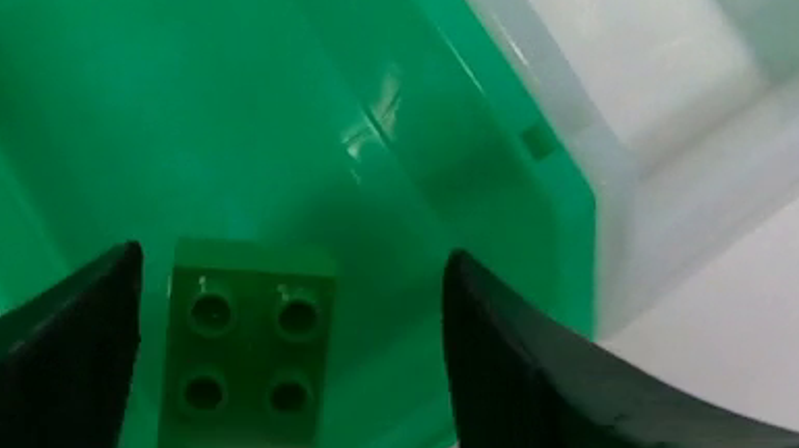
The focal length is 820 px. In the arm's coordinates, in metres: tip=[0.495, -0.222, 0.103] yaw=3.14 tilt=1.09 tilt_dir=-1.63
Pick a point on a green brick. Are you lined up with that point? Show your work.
Green brick: at (252, 305)
Where the gripper would land if lowered straight down: (288, 261)
Offset right in the picture ≈ -0.007 m
Offset up in the picture ≈ -0.009 m
Picture right, in the arm's axes = (cos(yaw), sin(yaw)) = (cos(3.14), sin(3.14)) = (-1.000, 0.002)
Picture up, in the arm's axes = (-sin(yaw), cos(yaw)) = (-0.002, -1.000)
Move = offset right * picture right + offset up * picture up = -0.007 * (-1.000, 0.002) + (-0.009) * (-0.002, -1.000) = (0.007, 0.009) m
Goal = tip + move = (0.495, -0.222) + (0.007, 0.009) = (0.502, -0.213) m
Length of the move = sqrt(0.007^2 + 0.009^2) = 0.011 m
Lined up (within 0.02 m)? 0.011 < 0.02, so yes
